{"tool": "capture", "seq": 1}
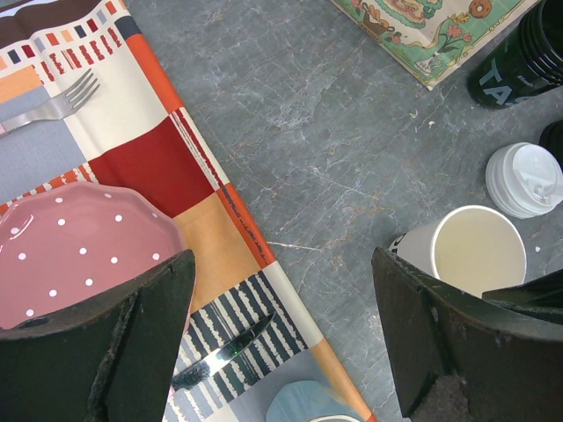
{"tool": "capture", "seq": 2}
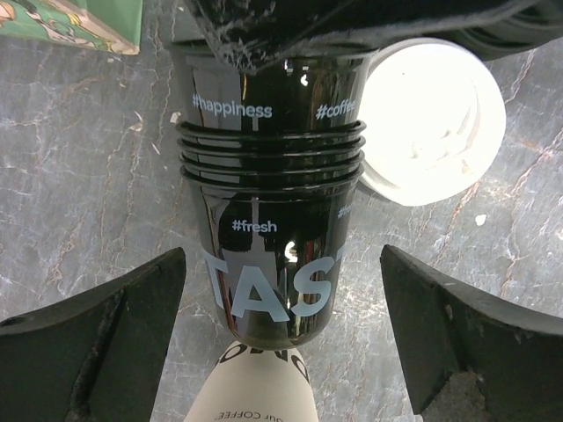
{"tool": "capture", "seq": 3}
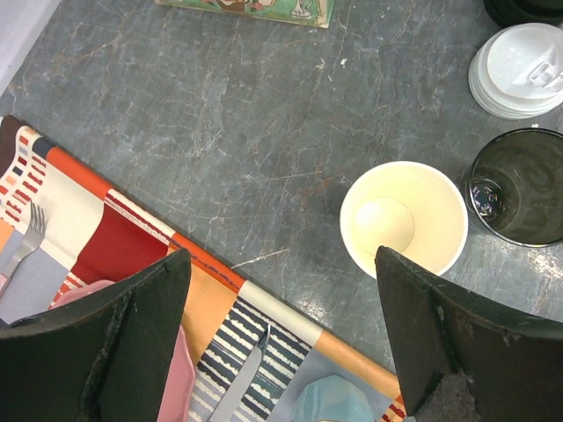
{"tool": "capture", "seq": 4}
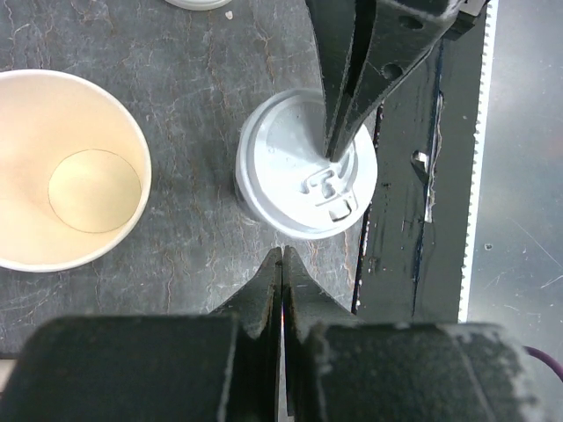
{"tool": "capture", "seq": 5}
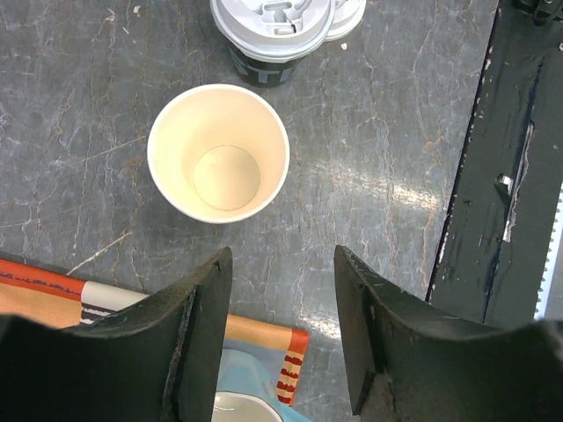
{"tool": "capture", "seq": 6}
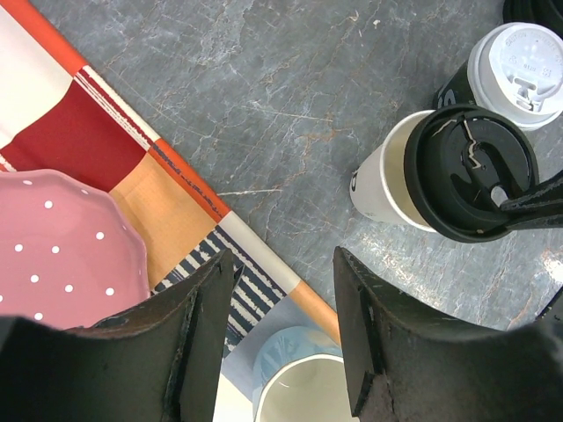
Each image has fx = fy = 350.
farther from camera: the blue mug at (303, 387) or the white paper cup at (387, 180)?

The blue mug.

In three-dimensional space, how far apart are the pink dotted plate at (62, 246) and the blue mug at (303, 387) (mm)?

250 millimeters.

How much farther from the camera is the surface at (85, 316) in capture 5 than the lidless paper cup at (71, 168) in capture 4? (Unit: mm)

56 millimeters.

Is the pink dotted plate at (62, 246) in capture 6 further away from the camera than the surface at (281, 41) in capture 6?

No.

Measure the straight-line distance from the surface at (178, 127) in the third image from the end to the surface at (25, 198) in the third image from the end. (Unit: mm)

115 millimeters.

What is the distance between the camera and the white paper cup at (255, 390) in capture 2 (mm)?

170 millimeters.

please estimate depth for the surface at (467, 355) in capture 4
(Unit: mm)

31 millimeters.

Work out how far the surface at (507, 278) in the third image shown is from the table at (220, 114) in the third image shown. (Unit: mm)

342 millimeters.

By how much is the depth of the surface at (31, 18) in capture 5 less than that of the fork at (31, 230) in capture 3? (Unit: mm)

94 millimeters.

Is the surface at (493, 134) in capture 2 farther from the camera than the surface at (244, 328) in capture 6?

No.

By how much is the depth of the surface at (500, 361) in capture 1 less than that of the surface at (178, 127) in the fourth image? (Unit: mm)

212 millimeters.

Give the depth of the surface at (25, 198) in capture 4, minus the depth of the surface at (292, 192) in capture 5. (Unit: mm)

-127 millimeters.

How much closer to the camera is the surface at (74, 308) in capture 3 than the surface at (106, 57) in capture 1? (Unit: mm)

275 millimeters.

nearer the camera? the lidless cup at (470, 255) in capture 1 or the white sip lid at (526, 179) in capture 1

The lidless cup.

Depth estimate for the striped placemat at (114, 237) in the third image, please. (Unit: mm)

389 millimeters.

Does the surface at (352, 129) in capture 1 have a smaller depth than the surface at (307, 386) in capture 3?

No.

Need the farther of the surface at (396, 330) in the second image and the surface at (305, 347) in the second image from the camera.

The surface at (305, 347) in the second image.

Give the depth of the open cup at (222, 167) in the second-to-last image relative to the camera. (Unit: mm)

319 millimeters.

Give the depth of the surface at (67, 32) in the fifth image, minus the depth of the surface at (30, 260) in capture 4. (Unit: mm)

164 millimeters.

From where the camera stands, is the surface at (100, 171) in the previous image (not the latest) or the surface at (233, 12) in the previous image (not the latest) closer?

The surface at (233, 12) in the previous image (not the latest).

